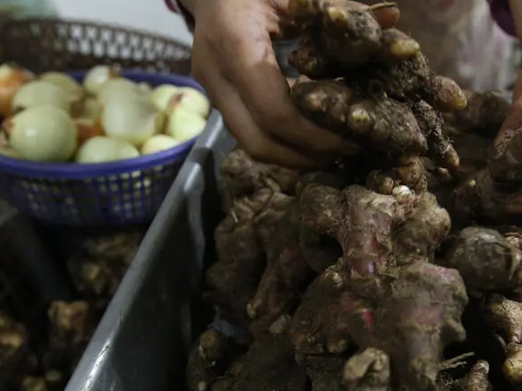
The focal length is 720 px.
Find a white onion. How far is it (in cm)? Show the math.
Position in the image: (42, 134)
Edge pixels: (10, 126), (74, 140)
Size in pixels = √((74 - 10)² + (140 - 126)²) = 66 px
Actual size ≈ 7.3 cm
Distance from the camera = focal length · actual size / size in pixels = 720 · 7.3 / 66 = 79.6 cm
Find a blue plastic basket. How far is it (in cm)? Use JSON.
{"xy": [79, 181], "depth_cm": 75.8}
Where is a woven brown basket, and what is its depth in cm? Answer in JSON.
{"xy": [88, 47], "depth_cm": 107.3}
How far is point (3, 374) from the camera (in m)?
0.735
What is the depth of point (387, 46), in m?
0.456
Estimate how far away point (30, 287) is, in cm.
85.1
